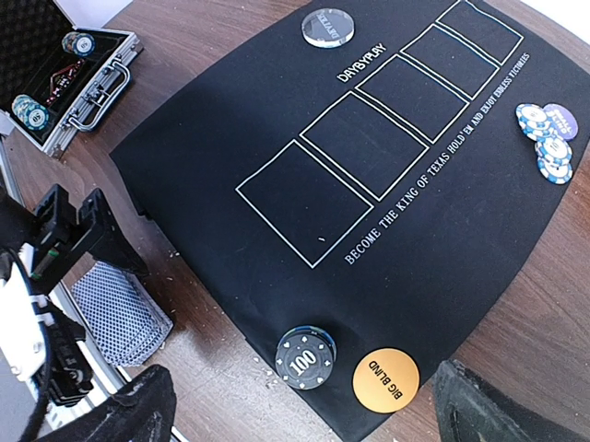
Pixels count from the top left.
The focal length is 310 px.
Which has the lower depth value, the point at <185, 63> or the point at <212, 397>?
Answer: In the comparison between the point at <185, 63> and the point at <212, 397>, the closer to the camera is the point at <212, 397>.
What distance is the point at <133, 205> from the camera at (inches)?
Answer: The point at <133, 205> appears at a camera distance of 11.3 inches.
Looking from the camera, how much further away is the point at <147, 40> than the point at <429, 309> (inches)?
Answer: How much farther the point at <147, 40> is than the point at <429, 309> from the camera: 6.2 inches.
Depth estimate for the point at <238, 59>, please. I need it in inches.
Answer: From the viewpoint of this photo, the point at <238, 59> is 12.7 inches away.
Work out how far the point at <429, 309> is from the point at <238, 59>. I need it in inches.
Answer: Measured point to point, the point at <429, 309> and the point at <238, 59> are 12.6 inches apart.
